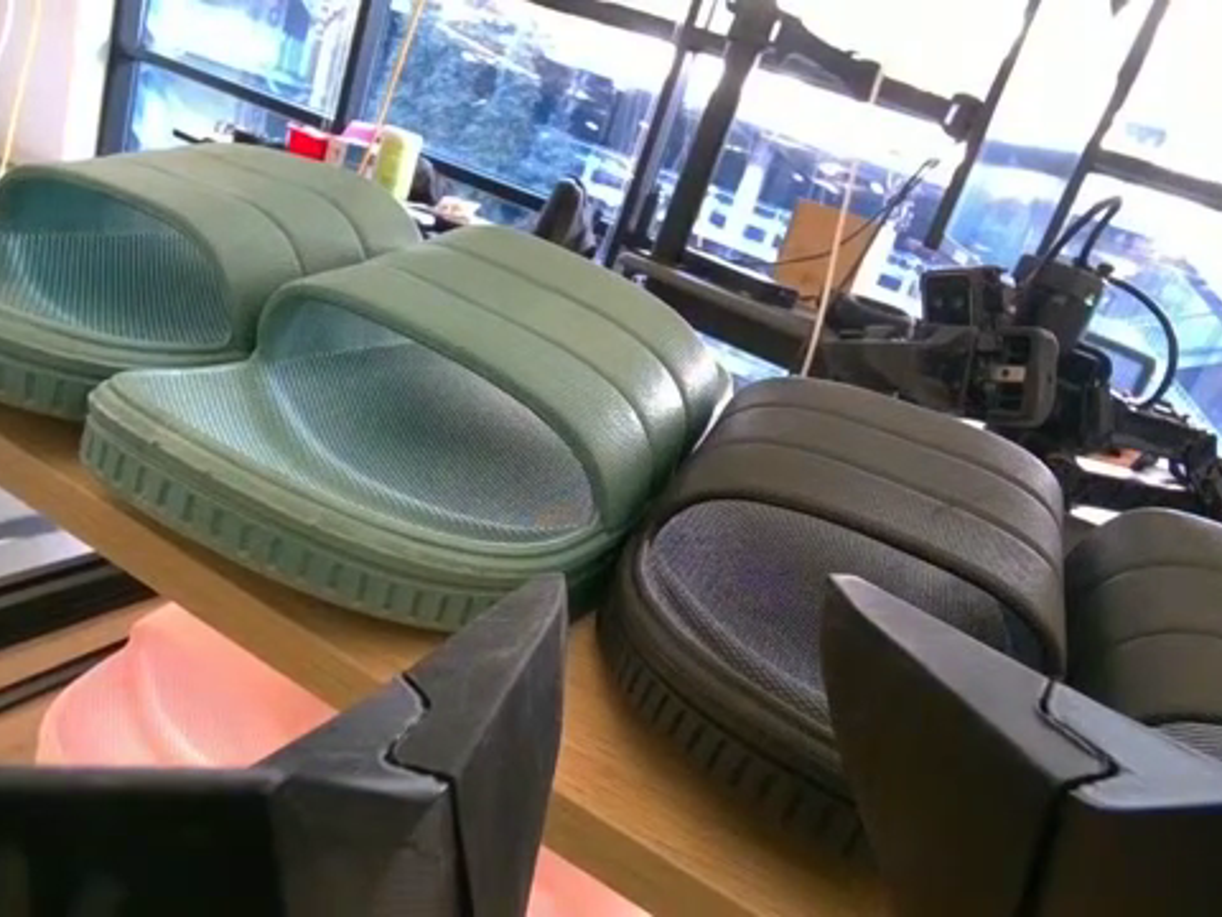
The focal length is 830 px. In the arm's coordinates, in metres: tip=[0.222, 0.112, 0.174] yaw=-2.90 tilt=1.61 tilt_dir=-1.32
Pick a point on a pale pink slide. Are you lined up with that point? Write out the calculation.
Pale pink slide: at (151, 701)
Going straight down, the gripper lands at: (606, 778)
Offset right in the image ≈ -0.123 m
Offset up in the image ≈ 0.161 m
Image right, in the arm's axes = (cos(yaw), sin(yaw)) = (cos(-2.90), sin(-2.90)) = (-0.971, -0.239)
Image up, in the arm's axes = (-sin(yaw), cos(yaw)) = (0.239, -0.971)
Move = offset right × image right + offset up × image up = -0.123 × (-0.971, -0.239) + 0.161 × (0.239, -0.971) = (0.158, -0.127) m
Goal = tip + move = (0.222, 0.112) + (0.158, -0.127) = (0.380, -0.015) m
Length of the move = √(0.158² + (-0.127)²) = 0.203 m
Lined up (within 0.02 m)? 0.203 ≥ 0.02, so no
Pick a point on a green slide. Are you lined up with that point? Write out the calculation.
Green slide: at (128, 258)
Going straight down, the gripper lands at: (606, 778)
Offset right in the image ≈ -0.143 m
Offset up in the image ≈ 0.129 m
Image right, in the arm's axes = (cos(yaw), sin(yaw)) = (cos(-2.90), sin(-2.90)) = (-0.971, -0.239)
Image up, in the arm's axes = (-sin(yaw), cos(yaw)) = (0.239, -0.971)
Move = offset right × image right + offset up × image up = -0.143 × (-0.971, -0.239) + 0.129 × (0.239, -0.971) = (0.170, -0.091) m
Goal = tip + move = (0.222, 0.112) + (0.170, -0.091) = (0.392, 0.021) m
Length of the move = √(0.170² + (-0.091)²) = 0.193 m
Lined up (within 0.02 m)? 0.193 ≥ 0.02, so no
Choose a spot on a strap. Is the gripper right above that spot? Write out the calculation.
Strap: at (286, 220)
Going straight down, the gripper lands at: (606, 778)
Offset right in the image ≈ -0.107 m
Offset up in the image ≈ 0.137 m
Image right, in the arm's axes = (cos(yaw), sin(yaw)) = (cos(-2.90), sin(-2.90)) = (-0.971, -0.239)
Image up, in the arm's axes = (-sin(yaw), cos(yaw)) = (0.239, -0.971)
Move = offset right × image right + offset up × image up = -0.107 × (-0.971, -0.239) + 0.137 × (0.239, -0.971) = (0.137, -0.107) m
Goal = tip + move = (0.222, 0.112) + (0.137, -0.107) = (0.359, 0.005) m
Length of the move = √(0.137² + (-0.107)²) = 0.174 m
Lined up (within 0.02 m)? 0.174 ≥ 0.02, so no
